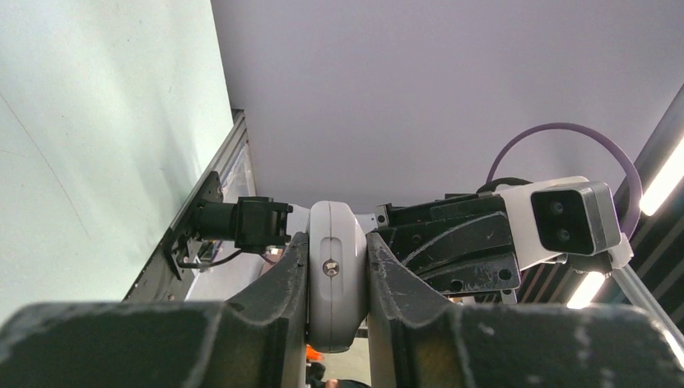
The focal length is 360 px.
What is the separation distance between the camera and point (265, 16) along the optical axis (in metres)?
0.669

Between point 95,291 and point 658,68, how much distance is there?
1.013m

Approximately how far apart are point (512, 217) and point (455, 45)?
549 mm

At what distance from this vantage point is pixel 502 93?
2.438 ft

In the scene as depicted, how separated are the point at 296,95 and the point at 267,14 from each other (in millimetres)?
168

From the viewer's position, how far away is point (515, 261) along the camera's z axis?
23.6 cm

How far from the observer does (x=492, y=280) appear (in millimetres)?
237

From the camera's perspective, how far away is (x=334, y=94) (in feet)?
2.497

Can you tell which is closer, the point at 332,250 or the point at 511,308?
the point at 511,308

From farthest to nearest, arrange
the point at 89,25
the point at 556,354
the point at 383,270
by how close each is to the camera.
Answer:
the point at 89,25, the point at 383,270, the point at 556,354

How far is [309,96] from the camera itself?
767 mm

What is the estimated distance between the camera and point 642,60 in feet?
2.264

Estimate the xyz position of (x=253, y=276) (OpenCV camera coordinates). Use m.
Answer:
(-0.238, 0.220, 0.950)

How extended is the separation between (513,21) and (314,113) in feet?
1.419

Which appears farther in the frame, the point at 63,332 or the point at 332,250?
the point at 332,250

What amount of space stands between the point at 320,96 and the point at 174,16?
0.334m

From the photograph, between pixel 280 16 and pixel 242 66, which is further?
pixel 242 66

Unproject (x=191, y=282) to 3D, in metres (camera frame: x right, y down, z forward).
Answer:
(-0.242, 0.143, 0.570)

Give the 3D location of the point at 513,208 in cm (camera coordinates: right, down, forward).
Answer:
(12.0, 1.0, 24.5)

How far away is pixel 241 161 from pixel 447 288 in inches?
25.27

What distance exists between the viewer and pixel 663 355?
0.031 metres

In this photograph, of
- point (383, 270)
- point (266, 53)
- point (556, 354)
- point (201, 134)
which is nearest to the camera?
point (556, 354)

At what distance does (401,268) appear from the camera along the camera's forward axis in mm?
100
